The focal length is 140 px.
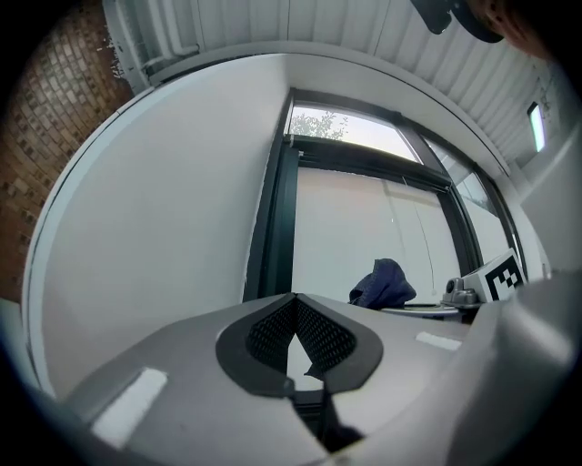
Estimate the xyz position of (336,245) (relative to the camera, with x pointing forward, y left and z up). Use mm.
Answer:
(410, -137, -48)

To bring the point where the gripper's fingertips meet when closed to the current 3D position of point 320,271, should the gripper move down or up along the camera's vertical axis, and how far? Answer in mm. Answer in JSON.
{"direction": "down", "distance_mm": 66}

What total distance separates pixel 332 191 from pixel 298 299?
467 mm

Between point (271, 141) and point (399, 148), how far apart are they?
921mm

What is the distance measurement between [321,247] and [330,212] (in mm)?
130

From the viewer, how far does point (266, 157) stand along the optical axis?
0.44 metres

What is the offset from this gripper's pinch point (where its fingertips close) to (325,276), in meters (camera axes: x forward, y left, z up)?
(0.261, -0.087, -0.079)

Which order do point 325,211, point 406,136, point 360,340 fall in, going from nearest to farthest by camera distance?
1. point 360,340
2. point 325,211
3. point 406,136

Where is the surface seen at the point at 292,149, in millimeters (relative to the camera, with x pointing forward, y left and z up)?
(459, -3, 292)

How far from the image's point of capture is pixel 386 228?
0.44 metres

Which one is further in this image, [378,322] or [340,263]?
[340,263]

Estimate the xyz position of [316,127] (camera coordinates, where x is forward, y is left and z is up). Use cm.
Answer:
(77.4, -16.1, 67.0)

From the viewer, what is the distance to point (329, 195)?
48.6cm

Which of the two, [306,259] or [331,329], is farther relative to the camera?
[306,259]

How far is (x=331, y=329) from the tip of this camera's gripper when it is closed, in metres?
0.05

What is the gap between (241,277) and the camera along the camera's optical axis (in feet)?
0.98

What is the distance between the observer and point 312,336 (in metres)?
0.08

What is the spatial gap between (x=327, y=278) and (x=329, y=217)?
0.20 m

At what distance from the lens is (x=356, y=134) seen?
0.78 m

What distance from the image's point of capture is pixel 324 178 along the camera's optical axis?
1.697 feet

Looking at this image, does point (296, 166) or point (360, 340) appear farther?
point (296, 166)

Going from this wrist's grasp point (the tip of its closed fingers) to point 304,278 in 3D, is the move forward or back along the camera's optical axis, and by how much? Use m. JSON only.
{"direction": "forward", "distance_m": 0.257}

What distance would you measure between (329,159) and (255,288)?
0.49 m

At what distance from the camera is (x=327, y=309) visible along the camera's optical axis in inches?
3.08

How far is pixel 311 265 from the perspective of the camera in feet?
1.25

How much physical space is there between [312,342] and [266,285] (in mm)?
217

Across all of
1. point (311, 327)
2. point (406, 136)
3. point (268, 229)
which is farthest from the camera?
point (406, 136)
